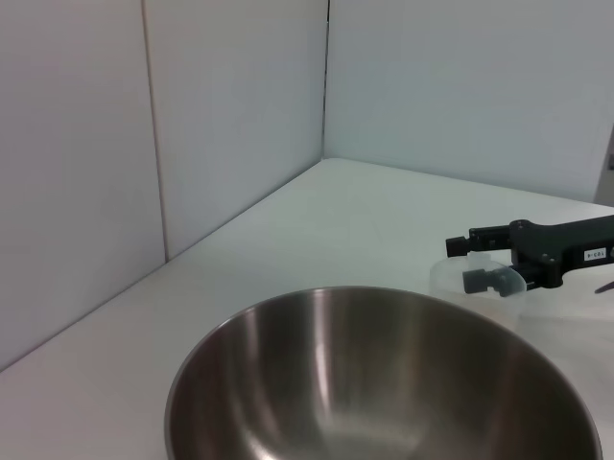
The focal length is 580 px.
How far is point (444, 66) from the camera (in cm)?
80.3
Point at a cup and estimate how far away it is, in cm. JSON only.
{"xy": [484, 292], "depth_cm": 46.9}
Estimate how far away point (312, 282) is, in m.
0.595
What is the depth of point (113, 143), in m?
0.514
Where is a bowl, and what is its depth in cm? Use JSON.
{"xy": [384, 384], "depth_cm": 42.2}
